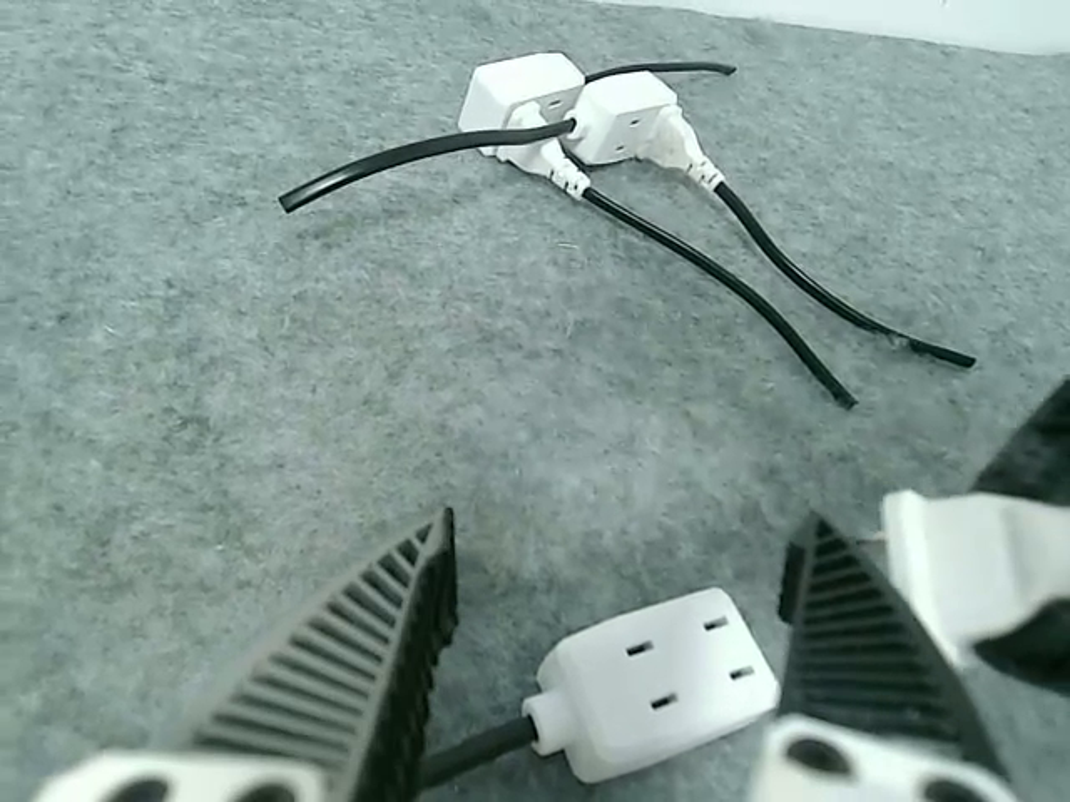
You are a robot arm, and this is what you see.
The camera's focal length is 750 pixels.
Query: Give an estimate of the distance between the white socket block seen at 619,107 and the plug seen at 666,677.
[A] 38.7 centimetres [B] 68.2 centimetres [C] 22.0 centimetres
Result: [C]
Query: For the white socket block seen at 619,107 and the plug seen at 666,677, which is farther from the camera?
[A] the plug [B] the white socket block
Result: [B]
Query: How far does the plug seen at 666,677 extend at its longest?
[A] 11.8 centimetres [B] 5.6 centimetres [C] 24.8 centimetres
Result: [B]
